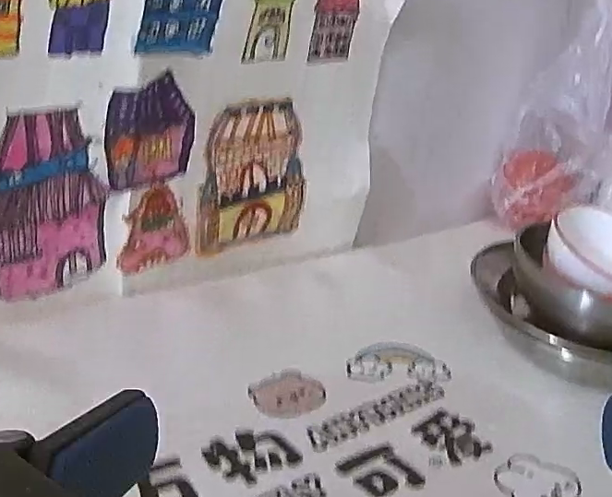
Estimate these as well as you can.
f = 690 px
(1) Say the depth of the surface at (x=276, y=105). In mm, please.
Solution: Approximately 450 mm.
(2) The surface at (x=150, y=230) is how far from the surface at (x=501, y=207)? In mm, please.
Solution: Approximately 314 mm.
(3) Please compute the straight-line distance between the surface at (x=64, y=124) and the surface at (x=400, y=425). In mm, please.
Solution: Approximately 241 mm.
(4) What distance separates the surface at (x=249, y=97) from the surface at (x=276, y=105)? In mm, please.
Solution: Approximately 23 mm.
